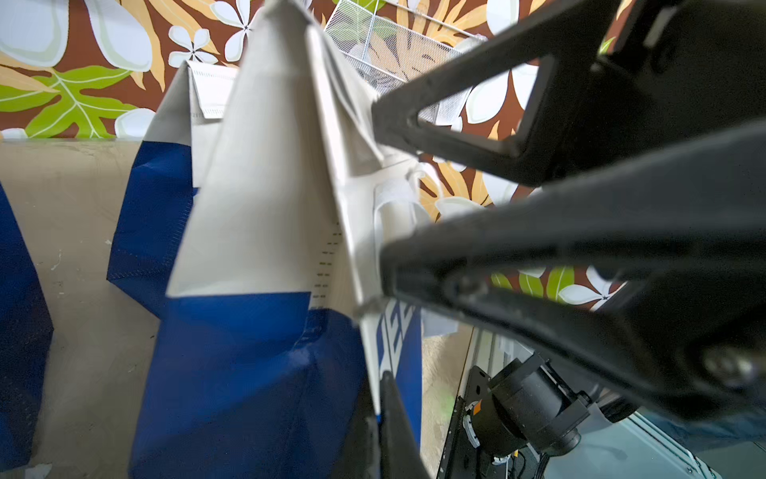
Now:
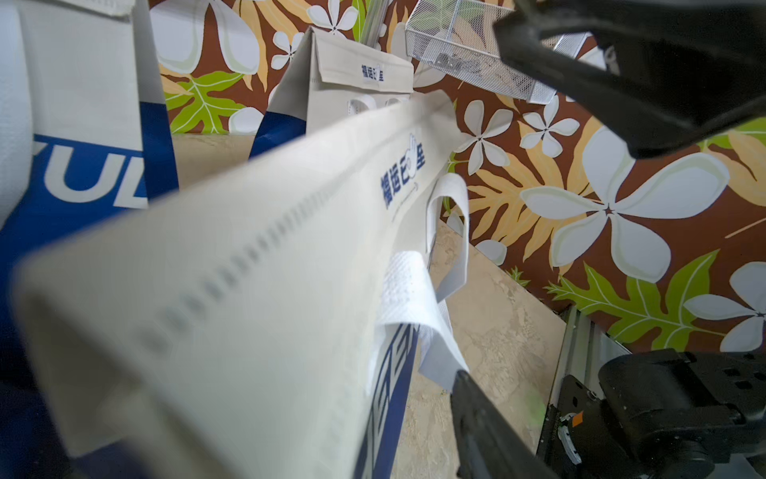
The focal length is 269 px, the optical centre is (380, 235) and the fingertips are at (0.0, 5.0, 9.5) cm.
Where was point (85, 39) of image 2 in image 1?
out of view
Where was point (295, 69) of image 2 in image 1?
[174, 100]
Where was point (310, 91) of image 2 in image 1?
[193, 125]
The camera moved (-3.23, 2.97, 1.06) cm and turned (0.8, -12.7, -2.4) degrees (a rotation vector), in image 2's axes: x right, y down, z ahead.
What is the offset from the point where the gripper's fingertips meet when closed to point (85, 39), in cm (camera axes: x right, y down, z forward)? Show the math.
In image 1: out of view, so can't triangulate
Depth ≈ 11.7 cm
Right of the camera ≈ -12.9 cm
Down from the camera ≈ -8.0 cm
Offset = (right, down, depth) − fingertips = (-12.9, -8.0, 11.7) − (0.0, 5.0, 9.5) = (-12.9, -13.0, 2.2) cm
Between the fingers? no
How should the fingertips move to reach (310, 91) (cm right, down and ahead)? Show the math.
In image 1: (193, 125)
Lens distortion: small
Without the rotation = (193, 125) rotated by (-0.8, 12.7, 2.4) degrees = (275, 136)
Parallax in y = 136 − 91 = 45 px
Pixels from centre = 136 − 235 = -99 px
Depth = (focal length × move down − pixels from centre × move ahead) / parallax = (269 × 2.97 − (-99) × 1.06) / 45 = (798.93 − (-104.94)) / 45 = 903.87 / 45 = 20.1 cm
Right of the camera ≈ -5.2 cm
Down from the camera ≈ -10.1 cm
Offset = (right, down, depth) − fingertips = (-5.2, -10.1, 20.1) − (0.0, 5.0, 9.5) = (-5.2, -15.1, 10.6) cm
Between the fingers? no
